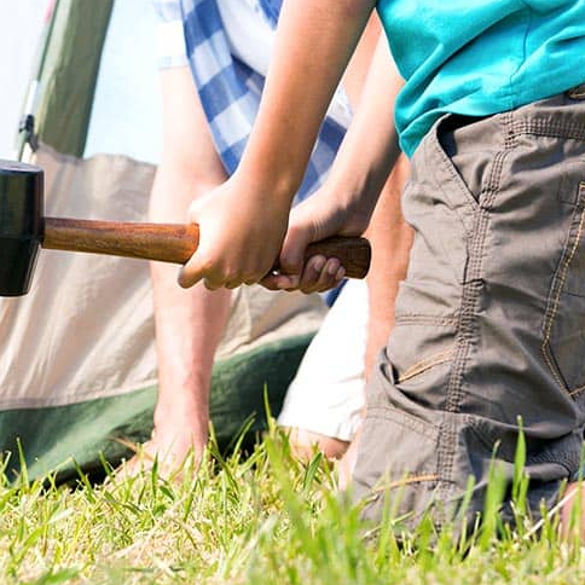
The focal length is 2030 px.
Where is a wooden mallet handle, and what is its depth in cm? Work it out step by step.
Pixel: (174, 242)
Opposite edges: (44, 232), (370, 256)
Span in pixels = √((370 - 44)² + (256 - 232)²) = 327 px
True span ≈ 25.9 cm
Distance = focal length × true span / span in pixels = 2030 × 25.9 / 327 = 160.8 cm
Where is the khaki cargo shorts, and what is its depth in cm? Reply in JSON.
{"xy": [523, 289], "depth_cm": 149.4}
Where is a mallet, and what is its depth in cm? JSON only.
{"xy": [25, 229], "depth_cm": 159.1}
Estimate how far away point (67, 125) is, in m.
2.109
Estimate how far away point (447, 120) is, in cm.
154.0
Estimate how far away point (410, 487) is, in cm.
149.5
